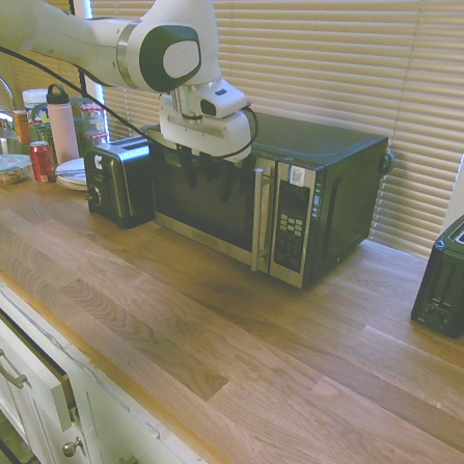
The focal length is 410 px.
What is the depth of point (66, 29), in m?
0.55
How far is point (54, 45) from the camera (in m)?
0.54
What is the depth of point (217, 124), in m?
0.66
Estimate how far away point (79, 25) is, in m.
0.57
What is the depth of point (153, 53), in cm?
53.6
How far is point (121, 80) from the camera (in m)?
0.59
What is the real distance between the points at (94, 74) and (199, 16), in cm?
17.6
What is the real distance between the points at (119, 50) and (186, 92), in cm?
12.4
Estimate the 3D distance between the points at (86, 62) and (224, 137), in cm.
23.2
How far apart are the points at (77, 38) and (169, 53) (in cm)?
13.7
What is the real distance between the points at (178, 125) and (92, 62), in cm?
18.6
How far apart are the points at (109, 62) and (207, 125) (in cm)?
18.2
